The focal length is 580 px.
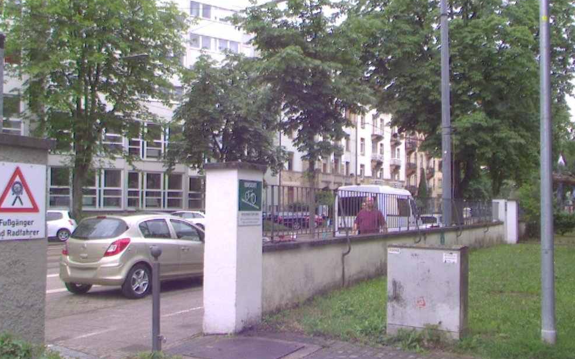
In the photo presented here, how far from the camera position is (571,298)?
8.31 m

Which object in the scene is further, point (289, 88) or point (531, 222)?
point (531, 222)

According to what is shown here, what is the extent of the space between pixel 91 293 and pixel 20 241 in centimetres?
728

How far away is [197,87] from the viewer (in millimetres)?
42244

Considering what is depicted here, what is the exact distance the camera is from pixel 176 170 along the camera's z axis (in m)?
45.9

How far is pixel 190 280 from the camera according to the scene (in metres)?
12.9

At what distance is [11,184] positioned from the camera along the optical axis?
13.2 ft

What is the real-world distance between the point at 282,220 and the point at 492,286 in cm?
413

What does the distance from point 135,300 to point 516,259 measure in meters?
9.70

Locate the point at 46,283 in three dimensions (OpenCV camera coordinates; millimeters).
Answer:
(-1762, 729, 4174)

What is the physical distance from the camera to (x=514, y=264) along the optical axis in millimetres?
12759

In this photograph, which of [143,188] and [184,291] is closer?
[184,291]

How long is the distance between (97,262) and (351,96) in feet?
35.9

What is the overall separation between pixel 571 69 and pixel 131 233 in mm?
28990

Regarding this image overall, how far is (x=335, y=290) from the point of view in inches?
344

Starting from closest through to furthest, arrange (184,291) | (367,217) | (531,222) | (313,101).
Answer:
1. (184,291)
2. (367,217)
3. (313,101)
4. (531,222)

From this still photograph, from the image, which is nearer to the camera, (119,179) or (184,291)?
(184,291)

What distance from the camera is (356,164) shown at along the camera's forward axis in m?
76.7

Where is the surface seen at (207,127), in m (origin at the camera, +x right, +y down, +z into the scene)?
(-5.23, -3.24, 37.57)

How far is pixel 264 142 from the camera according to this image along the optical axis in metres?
39.5

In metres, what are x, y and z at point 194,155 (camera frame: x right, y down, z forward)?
(-6.94, -1.68, 42.70)

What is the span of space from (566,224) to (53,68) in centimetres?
2483

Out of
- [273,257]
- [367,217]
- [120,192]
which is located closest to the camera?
[273,257]
